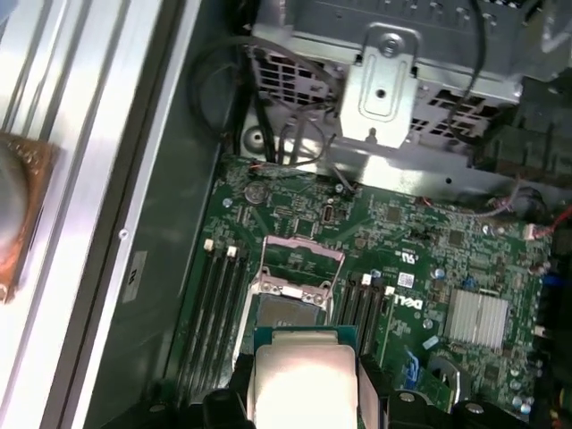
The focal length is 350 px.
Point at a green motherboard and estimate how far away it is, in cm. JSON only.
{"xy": [435, 285], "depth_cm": 30.5}
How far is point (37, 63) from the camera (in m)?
0.353
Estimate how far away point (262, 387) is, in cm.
14.1
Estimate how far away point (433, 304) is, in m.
0.306
